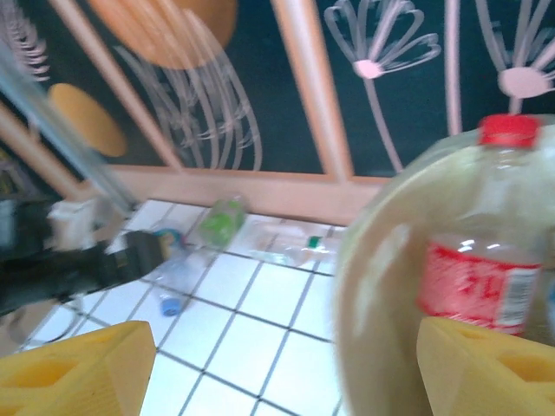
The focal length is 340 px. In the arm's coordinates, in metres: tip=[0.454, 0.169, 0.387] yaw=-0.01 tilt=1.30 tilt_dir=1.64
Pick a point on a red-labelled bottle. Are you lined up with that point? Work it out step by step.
Red-labelled bottle: at (477, 278)
Going straight down, the gripper lands: below the image
Gap right in the image ~ 0.083 m
Gap up in the image ~ 0.070 m
Image right, in the arm's axes = (cos(yaw), sin(yaw)) = (cos(-0.01), sin(-0.01)) = (1.000, -0.010)
Image up, in the arm's axes = (-sin(yaw), cos(yaw)) = (0.010, 1.000)
Move = gap right * image right + gap up * image up = 0.083 * (1.000, -0.010) + 0.070 * (0.010, 1.000) = (0.084, 0.069) m
Target = tip + move = (0.454, 0.169) + (0.084, 0.069) = (0.538, 0.238) m
Distance to move = sqrt(0.084**2 + 0.069**2) = 0.109 m
Lined up (within 0.02 m)? 0.109 >= 0.02, so no
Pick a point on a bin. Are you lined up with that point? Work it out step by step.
Bin: at (369, 260)
Going straight down, the gripper lands: below the image
Gap right in the image ~ 0.028 m
Gap up in the image ~ 0.087 m
Image right, in the arm's axes = (cos(yaw), sin(yaw)) = (cos(-0.01), sin(-0.01)) = (1.000, -0.010)
Image up, in the arm's axes = (-sin(yaw), cos(yaw)) = (0.010, 1.000)
Move = gap right * image right + gap up * image up = 0.028 * (1.000, -0.010) + 0.087 * (0.010, 1.000) = (0.029, 0.087) m
Target = tip + move = (0.454, 0.169) + (0.029, 0.087) = (0.483, 0.256) m
Distance to move = sqrt(0.029**2 + 0.087**2) = 0.092 m
Lined up (within 0.02 m)? 0.092 >= 0.02, so no
